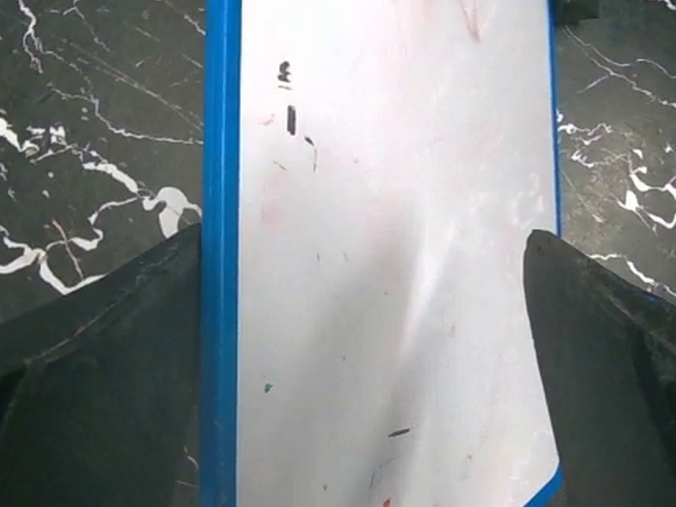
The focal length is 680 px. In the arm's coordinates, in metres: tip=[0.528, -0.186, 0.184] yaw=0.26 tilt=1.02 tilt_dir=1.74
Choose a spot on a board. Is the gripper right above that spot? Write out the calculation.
Board: pixel (383, 192)
Spot straight below the gripper: (359, 245)
Error right in the image ≈ 0.007 m
Error up in the image ≈ 0.014 m
Image right, in the arm's axes = (cos(yaw), sin(yaw)) = (cos(0.26), sin(0.26)) = (0.966, 0.257)
Image up, in the arm's axes = (-sin(yaw), cos(yaw)) = (-0.257, 0.966)
Move = error right · image right + error up · image up = 0.007 · (0.966, 0.257) + 0.014 · (-0.257, 0.966) = (0.003, 0.015) m
Goal = tip + move = (0.528, -0.186) + (0.003, 0.015) = (0.531, -0.171) m
Length of the move = √(0.003² + 0.015²) = 0.015 m
Lined up (within 0.02 m)? 0.015 < 0.02, so yes
